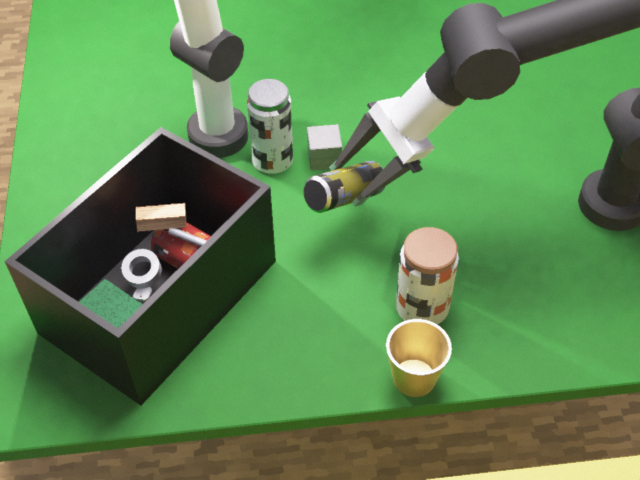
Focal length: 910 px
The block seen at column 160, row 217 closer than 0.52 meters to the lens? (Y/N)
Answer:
N
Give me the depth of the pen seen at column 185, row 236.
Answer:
1.30 meters
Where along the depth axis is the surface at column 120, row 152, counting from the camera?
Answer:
1.52 meters
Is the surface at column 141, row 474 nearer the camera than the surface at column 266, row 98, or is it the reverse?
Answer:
the surface at column 266, row 98
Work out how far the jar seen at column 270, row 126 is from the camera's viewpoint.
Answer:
1.40 meters
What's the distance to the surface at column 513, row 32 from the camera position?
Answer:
1.10 meters
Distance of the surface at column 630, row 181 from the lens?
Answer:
1.35 meters
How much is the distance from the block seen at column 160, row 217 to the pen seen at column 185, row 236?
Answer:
0.04 meters
